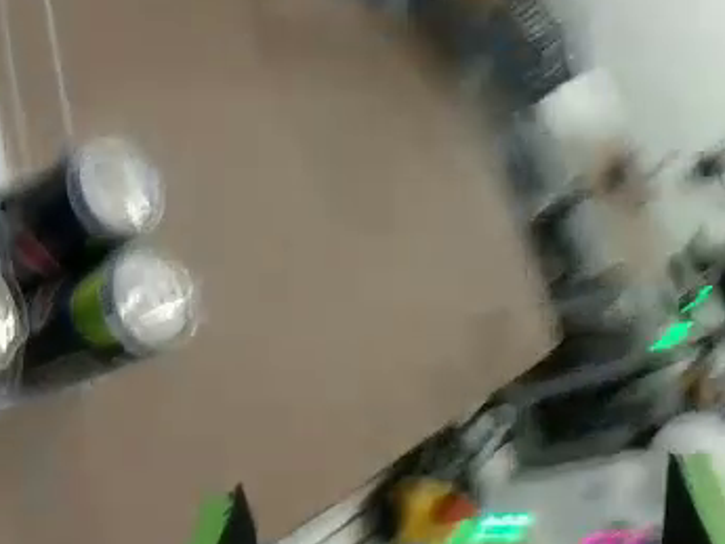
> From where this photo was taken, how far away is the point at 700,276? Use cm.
113.8 cm, roughly.
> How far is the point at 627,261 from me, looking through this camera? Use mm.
Close to 2661 mm.
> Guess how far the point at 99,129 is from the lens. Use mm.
It's 557 mm away.
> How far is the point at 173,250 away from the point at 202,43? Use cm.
~23.0 cm
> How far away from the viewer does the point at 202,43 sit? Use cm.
The point at 202,43 sits about 69.6 cm away.
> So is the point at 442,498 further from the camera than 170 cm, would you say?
Nope.
